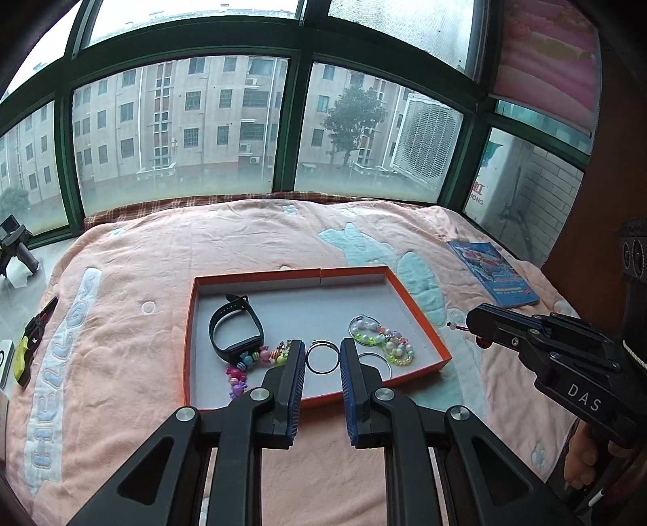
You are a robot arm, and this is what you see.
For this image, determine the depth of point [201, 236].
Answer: 43.6 centimeters
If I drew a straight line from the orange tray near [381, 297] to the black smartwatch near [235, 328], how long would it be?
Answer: 22.2 centimeters
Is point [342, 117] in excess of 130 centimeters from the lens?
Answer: nope
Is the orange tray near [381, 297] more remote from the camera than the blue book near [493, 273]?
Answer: nope
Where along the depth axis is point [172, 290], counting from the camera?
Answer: 31.9 centimeters
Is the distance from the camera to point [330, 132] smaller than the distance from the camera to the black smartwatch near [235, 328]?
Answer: nope
